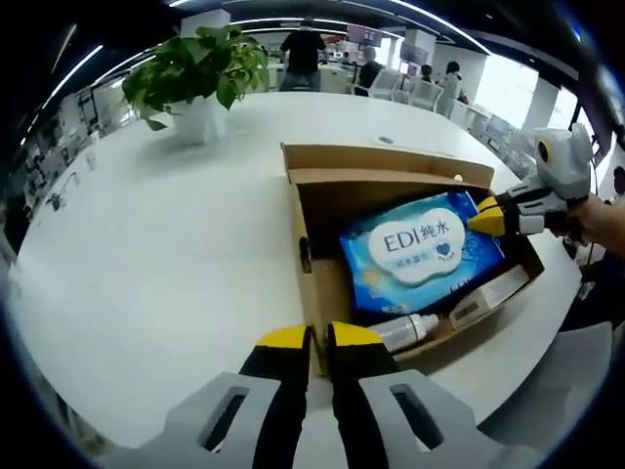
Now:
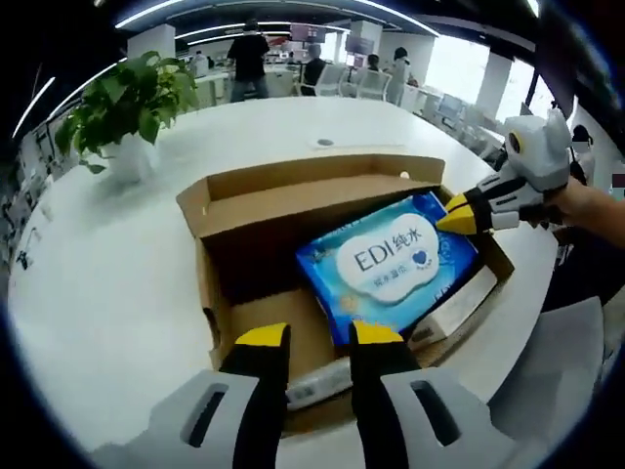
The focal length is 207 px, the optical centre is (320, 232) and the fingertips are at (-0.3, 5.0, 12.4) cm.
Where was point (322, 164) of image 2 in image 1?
[387, 156]
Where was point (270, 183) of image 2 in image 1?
[339, 162]
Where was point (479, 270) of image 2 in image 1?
[505, 271]
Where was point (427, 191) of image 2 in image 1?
[463, 189]
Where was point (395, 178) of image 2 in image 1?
[448, 179]
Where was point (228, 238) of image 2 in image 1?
[311, 193]
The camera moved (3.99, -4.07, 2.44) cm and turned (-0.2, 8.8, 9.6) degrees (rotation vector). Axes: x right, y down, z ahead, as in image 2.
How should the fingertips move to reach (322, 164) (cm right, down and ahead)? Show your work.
Match in image 1: (387, 156)
Lens distortion: too large to triangulate
Depth ≈ 32.9 cm
Right of the camera ≈ 0.4 cm
Down from the camera ≈ -11.3 cm
From the fingertips = (right, down, depth) - fingertips = (0.4, -11.3, 32.9) - (-0.3, 5.0, 12.4) = (0.7, -16.3, 20.5) cm
If I closed now, would that point be between the fingertips? no
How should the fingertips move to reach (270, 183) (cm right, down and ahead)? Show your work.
Match in image 1: (339, 162)
Lens distortion: too large to triangulate
Depth ≈ 30.5 cm
Right of the camera ≈ -7.7 cm
Down from the camera ≈ -7.6 cm
From the fingertips = (right, down, depth) - fingertips = (-7.7, -7.6, 30.5) - (-0.3, 5.0, 12.4) = (-7.4, -12.6, 18.1) cm
If I closed now, would that point be between the fingertips? no
